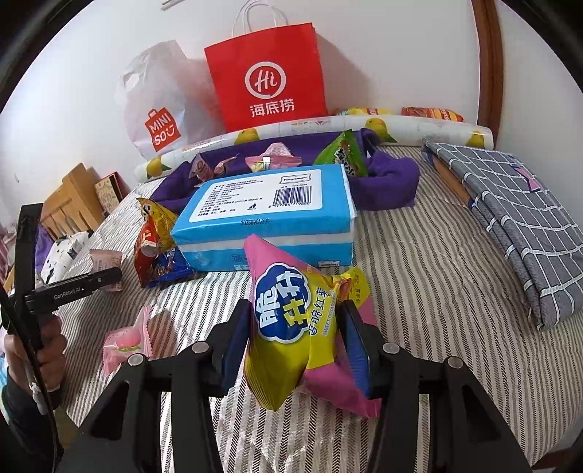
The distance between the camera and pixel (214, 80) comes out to 352 mm.
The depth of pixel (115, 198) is 661 mm.
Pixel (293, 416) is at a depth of 110 mm.
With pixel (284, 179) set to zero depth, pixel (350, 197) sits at -31 mm.
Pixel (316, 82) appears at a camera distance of 353 mm.
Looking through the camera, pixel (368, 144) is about 324 mm away.
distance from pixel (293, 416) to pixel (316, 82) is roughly 497 mm
